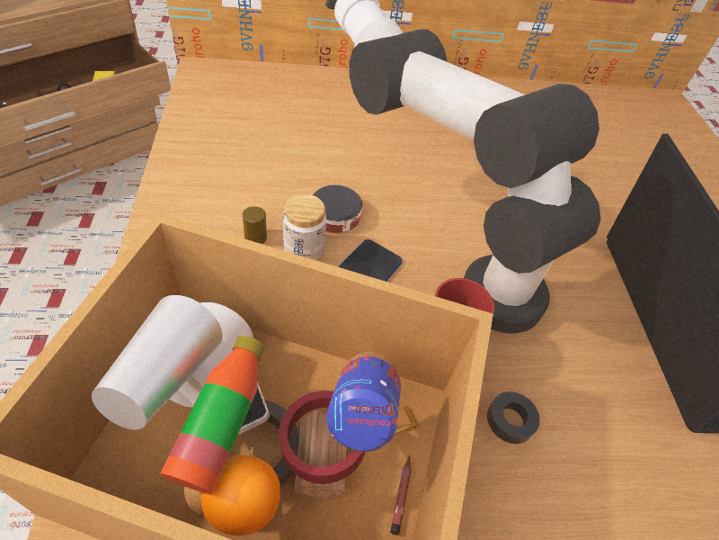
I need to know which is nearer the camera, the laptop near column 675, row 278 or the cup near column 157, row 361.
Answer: the cup
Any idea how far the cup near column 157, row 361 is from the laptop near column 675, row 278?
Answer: 0.661m
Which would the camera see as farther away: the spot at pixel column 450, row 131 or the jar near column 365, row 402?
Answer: the spot at pixel column 450, row 131
